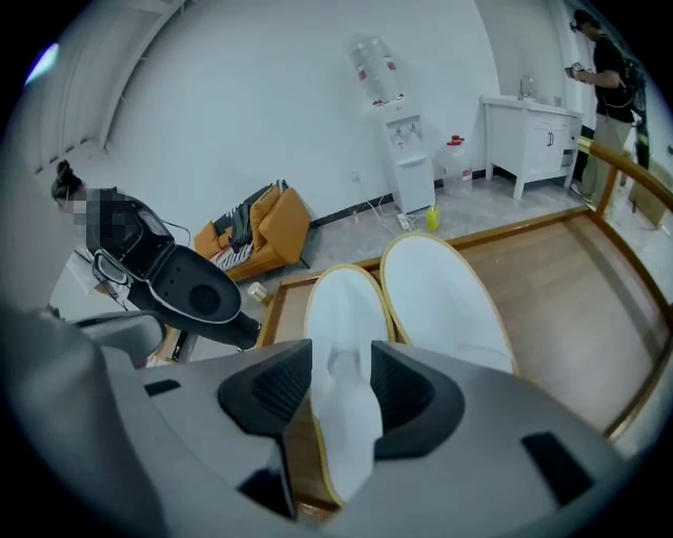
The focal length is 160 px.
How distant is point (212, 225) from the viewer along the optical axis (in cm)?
153.1

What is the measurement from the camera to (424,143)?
0.85m

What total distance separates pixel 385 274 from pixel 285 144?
57.09 inches

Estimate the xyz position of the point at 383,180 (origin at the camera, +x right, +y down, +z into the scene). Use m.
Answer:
(0.382, -0.777, 1.310)

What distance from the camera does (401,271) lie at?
0.18 meters

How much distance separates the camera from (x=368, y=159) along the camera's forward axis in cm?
117.8

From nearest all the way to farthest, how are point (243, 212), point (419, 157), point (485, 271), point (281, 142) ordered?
point (485, 271) < point (419, 157) < point (281, 142) < point (243, 212)

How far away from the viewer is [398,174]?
101.9cm

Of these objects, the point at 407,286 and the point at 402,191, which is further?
the point at 402,191

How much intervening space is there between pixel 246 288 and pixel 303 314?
1663 millimetres

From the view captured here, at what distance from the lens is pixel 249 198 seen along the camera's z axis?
4.605ft

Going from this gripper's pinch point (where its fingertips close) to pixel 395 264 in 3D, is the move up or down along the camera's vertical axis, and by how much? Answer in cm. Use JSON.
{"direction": "up", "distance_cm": 5.5}

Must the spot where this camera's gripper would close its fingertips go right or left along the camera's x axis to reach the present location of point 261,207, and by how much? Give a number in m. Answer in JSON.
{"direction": "left", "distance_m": 0.533}

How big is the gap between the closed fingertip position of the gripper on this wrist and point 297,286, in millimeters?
163

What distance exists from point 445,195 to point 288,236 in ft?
4.61

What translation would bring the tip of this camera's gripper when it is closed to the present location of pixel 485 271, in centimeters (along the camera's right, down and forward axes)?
(18.8, -4.6, 5.2)

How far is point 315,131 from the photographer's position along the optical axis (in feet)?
3.34

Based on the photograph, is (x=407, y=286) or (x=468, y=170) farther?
(x=468, y=170)

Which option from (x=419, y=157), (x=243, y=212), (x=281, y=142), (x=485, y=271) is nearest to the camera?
(x=485, y=271)

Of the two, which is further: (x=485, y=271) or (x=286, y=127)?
(x=286, y=127)

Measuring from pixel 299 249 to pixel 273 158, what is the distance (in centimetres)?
84.9

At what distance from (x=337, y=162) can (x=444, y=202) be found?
98.4 cm

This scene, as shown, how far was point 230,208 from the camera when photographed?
1.48 m

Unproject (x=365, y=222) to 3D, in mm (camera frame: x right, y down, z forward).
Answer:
(224, -402, 1421)

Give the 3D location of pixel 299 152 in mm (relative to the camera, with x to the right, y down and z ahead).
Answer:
(-353, -950, 1143)

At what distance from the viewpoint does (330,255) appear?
132.8 centimetres

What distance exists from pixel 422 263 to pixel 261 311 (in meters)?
1.38
